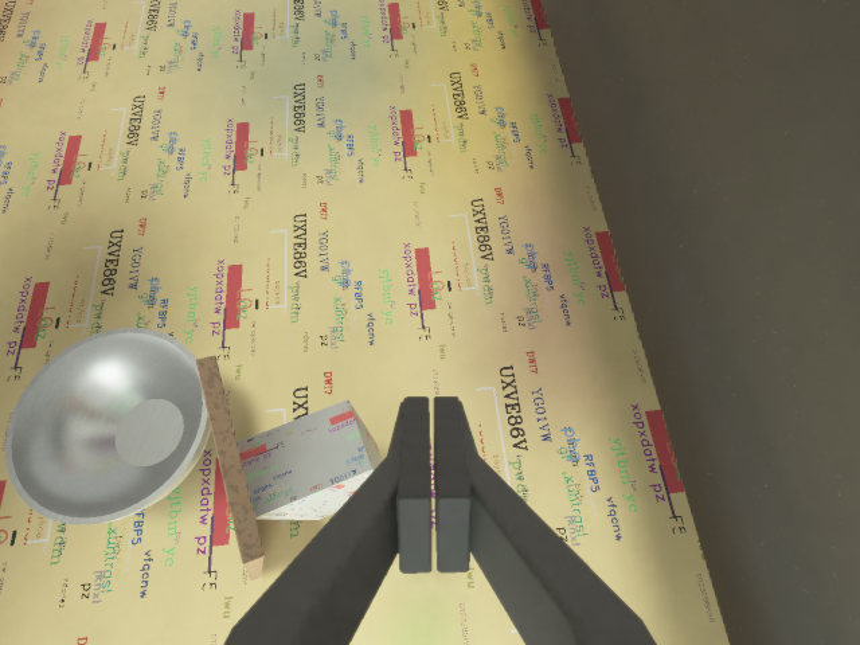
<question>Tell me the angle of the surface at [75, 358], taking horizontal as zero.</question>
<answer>78 deg</answer>
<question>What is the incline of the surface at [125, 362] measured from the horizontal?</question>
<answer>53 deg</answer>
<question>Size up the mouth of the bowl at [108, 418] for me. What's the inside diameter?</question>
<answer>0.141 m</answer>
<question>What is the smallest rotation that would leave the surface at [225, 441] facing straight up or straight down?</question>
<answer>18 deg</answer>
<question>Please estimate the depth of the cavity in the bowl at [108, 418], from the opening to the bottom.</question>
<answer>0.058 m</answer>
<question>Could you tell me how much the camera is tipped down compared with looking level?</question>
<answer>67 deg</answer>
